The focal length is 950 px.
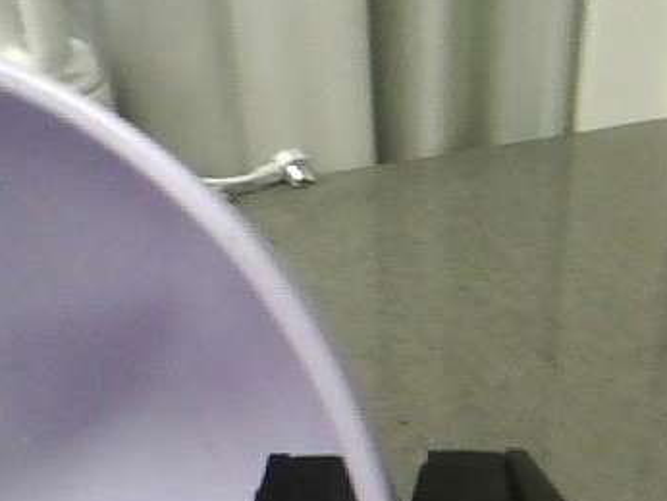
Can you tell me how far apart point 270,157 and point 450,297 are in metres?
0.29

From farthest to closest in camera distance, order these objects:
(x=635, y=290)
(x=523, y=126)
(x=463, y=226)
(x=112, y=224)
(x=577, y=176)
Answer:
(x=523, y=126)
(x=577, y=176)
(x=463, y=226)
(x=635, y=290)
(x=112, y=224)

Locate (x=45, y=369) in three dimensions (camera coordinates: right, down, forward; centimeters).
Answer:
(-4.5, 1.9, 15.3)

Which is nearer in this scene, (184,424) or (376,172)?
(184,424)

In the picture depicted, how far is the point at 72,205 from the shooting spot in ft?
0.43

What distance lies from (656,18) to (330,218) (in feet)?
1.36

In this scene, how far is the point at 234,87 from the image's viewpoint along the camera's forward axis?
0.95 meters

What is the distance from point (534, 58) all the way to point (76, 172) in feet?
3.06

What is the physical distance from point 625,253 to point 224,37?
42.4 cm

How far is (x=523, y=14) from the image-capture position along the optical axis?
98.5 cm

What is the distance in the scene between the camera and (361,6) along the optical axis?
91.8 cm

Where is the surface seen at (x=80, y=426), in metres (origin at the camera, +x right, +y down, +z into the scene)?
(-0.040, 0.028, 0.155)

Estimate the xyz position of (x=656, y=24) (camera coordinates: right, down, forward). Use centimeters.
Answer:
(34.1, -23.9, 99.8)

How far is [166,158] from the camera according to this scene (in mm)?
104

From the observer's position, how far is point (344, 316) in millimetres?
750

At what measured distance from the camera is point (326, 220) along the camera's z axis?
899mm

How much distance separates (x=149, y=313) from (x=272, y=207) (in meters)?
0.79

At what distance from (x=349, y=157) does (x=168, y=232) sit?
870 millimetres

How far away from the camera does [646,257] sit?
31.50 inches

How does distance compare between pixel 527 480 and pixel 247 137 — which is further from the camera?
pixel 247 137

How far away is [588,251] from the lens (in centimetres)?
81.7

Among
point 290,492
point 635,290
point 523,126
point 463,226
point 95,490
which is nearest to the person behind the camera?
point 290,492

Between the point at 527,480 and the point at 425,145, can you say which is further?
the point at 425,145
